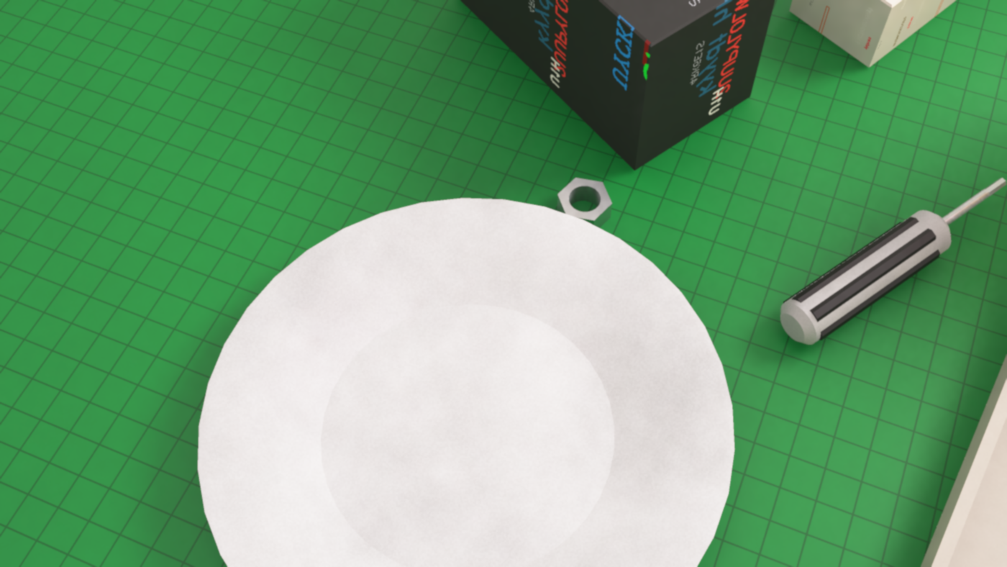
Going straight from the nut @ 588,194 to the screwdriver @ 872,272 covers 114mm.
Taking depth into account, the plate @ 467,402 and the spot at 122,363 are 133mm apart.
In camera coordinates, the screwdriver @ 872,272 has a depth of 405mm.
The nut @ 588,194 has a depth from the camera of 445mm.
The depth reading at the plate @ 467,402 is 398mm.
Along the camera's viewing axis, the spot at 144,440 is 398mm out.
